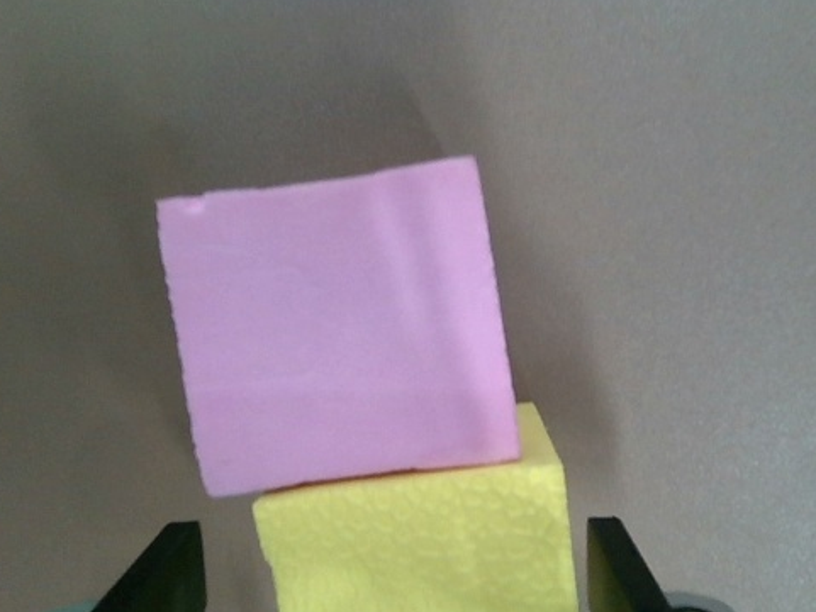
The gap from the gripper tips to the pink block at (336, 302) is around 7.0 cm.
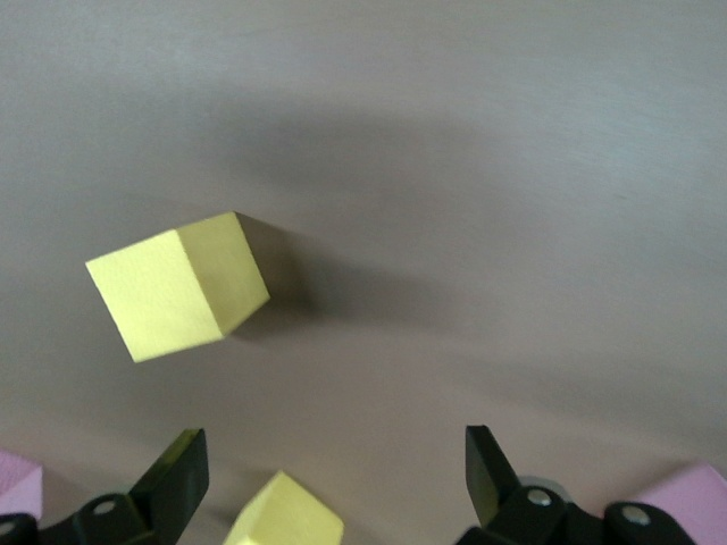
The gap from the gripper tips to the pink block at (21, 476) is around 36.9 cm.
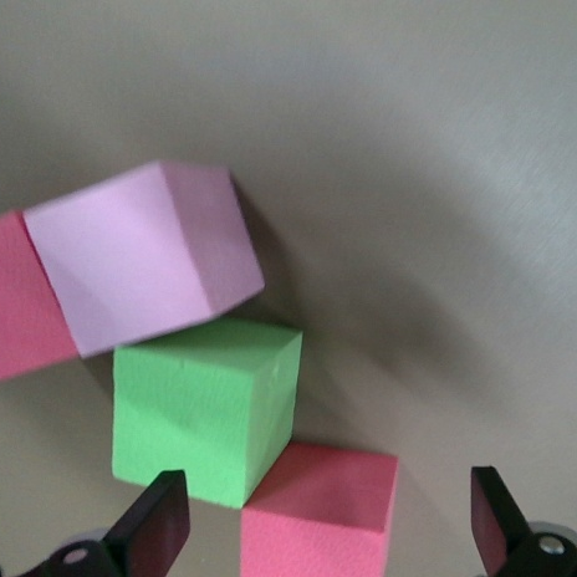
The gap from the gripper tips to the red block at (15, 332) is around 14.5 cm.
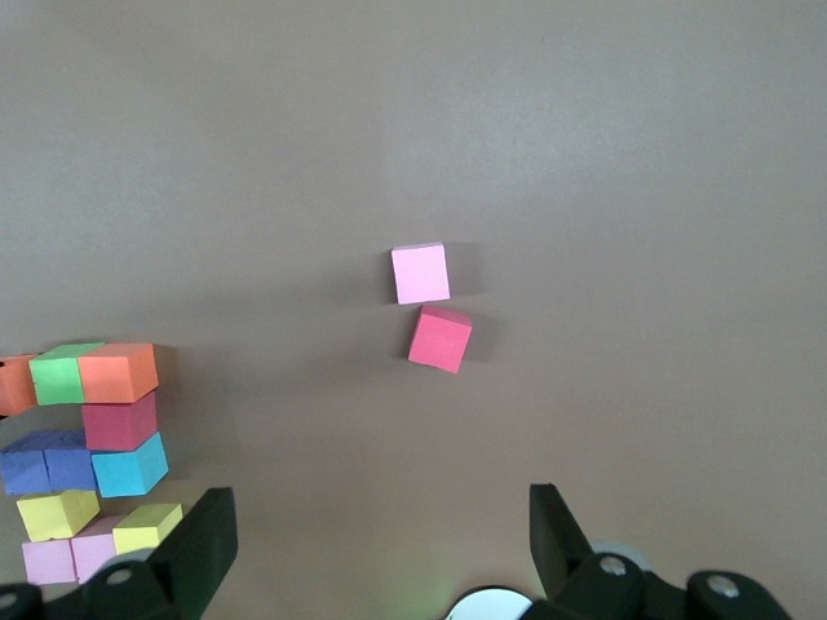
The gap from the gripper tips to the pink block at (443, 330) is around 41.9 cm.
